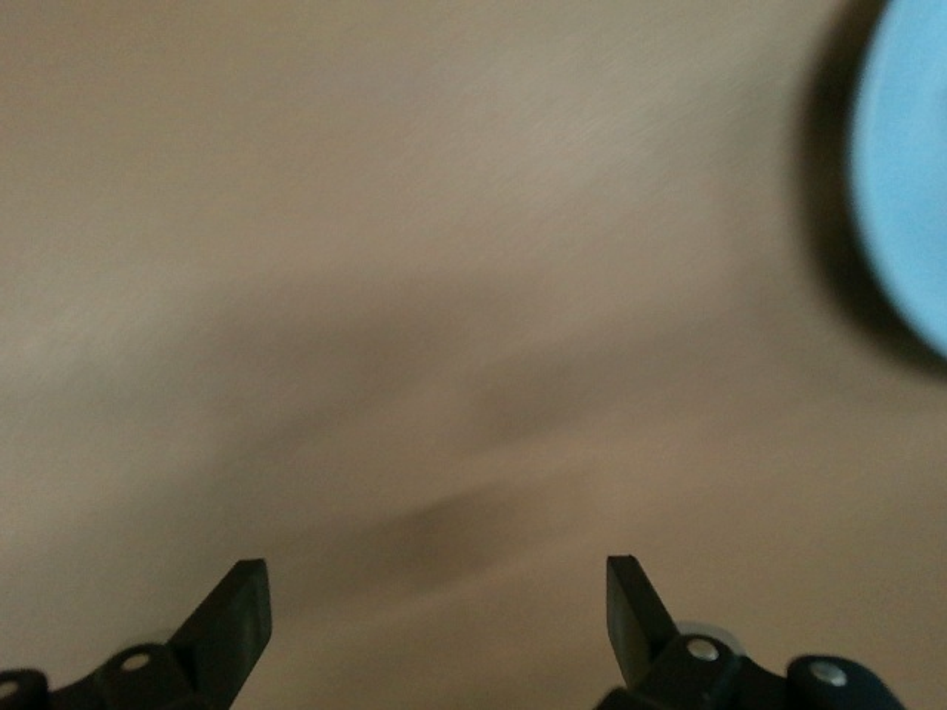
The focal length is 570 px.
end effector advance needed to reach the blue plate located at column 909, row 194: 7 cm
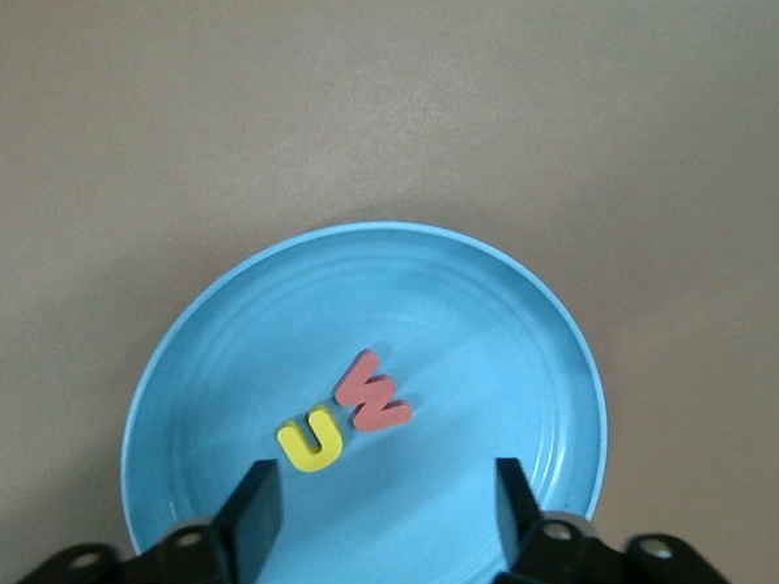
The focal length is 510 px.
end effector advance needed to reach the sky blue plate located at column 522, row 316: 6 cm
